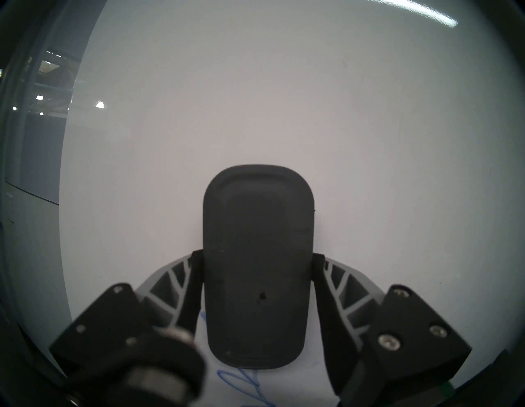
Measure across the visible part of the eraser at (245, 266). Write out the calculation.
True size ≈ 5.9 cm
Edge pixels: (204, 265), (310, 268)
Size in the image = √((310 − 204)² + (268 − 265)²) = 106 px
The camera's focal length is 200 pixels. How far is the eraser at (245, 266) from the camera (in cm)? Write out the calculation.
Depth = focal length × true size / size in the image = 200 × 5.9 / 106 = 11.1 cm
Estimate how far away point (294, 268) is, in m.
0.108
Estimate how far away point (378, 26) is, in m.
0.153
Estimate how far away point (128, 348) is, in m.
0.043
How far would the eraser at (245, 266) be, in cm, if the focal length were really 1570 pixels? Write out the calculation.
Depth = focal length × true size / size in the image = 1570 × 5.9 / 106 = 87.4 cm
